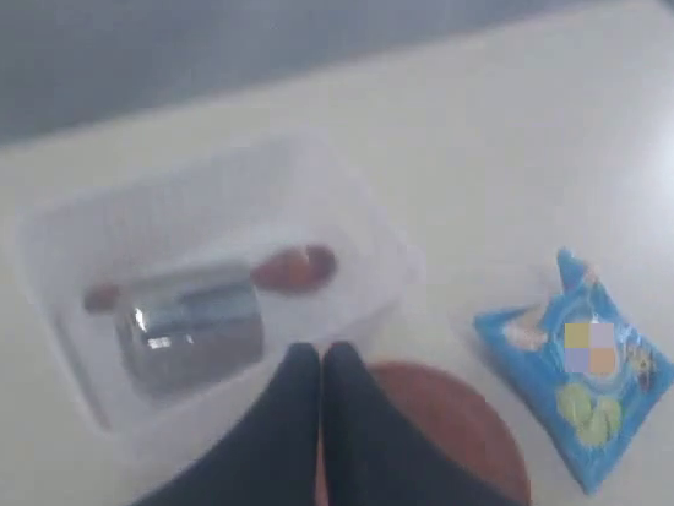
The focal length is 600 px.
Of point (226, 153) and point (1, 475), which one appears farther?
point (226, 153)

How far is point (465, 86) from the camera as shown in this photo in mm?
690

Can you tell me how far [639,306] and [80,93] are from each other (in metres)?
0.565

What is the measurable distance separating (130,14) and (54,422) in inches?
15.10

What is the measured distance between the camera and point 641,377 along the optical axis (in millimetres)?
453

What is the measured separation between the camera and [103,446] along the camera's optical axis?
38.1cm

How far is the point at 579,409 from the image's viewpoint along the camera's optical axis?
1.379 ft

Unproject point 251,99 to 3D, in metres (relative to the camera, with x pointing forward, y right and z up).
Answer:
(0.621, -0.088, 0.159)

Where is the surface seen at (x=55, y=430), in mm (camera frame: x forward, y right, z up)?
(395, -182, -115)

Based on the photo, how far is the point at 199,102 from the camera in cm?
61.0

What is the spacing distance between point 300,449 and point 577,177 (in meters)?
0.612

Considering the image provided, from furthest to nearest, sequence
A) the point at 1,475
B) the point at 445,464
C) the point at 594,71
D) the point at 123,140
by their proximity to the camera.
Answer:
the point at 594,71 > the point at 123,140 > the point at 1,475 > the point at 445,464

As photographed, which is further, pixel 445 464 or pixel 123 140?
pixel 123 140

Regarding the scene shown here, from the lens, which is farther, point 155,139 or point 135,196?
point 155,139

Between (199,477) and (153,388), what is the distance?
0.377m

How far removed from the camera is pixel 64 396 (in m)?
0.408

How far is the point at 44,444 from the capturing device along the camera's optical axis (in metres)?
0.388

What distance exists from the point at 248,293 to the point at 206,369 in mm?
60

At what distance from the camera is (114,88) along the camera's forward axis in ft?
2.037

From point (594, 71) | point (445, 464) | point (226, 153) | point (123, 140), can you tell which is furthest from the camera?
point (594, 71)

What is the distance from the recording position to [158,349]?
40.0 centimetres

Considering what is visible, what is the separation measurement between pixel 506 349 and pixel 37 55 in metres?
0.490

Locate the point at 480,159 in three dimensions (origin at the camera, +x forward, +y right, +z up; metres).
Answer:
(0.617, 0.147, 0.095)
